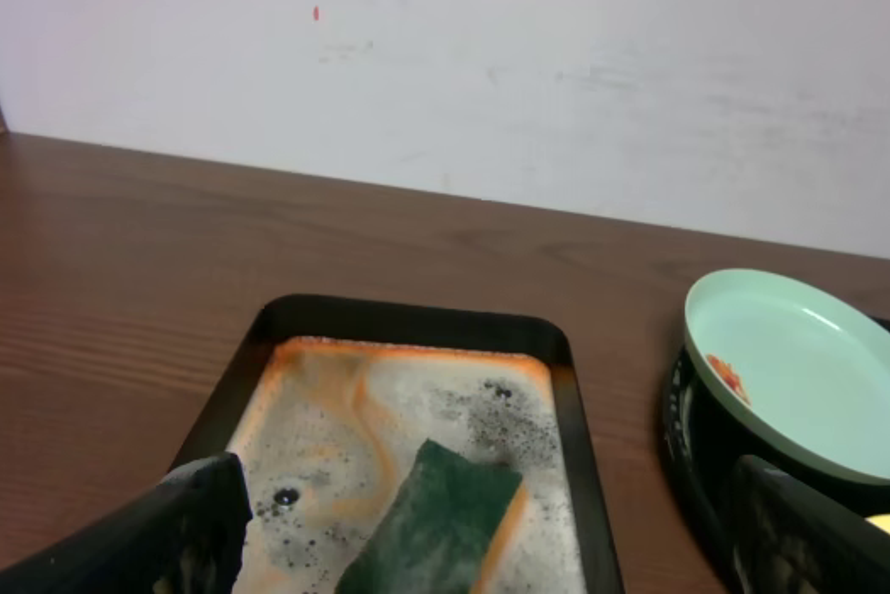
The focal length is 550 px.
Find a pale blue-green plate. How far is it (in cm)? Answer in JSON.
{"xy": [829, 389], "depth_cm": 37.4}
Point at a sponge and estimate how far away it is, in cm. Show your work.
Position in the image: (422, 554)
Edge pixels: (387, 512), (482, 560)
Span in pixels = √((482 − 387)² + (560 − 512)²) = 106 px
True span ≈ 4.5 cm
Distance = focal length × true span ÷ span in pixels = 550 × 4.5 ÷ 106 = 23.3 cm
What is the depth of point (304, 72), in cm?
54.5
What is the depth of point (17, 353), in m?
0.328
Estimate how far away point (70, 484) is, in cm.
26.2
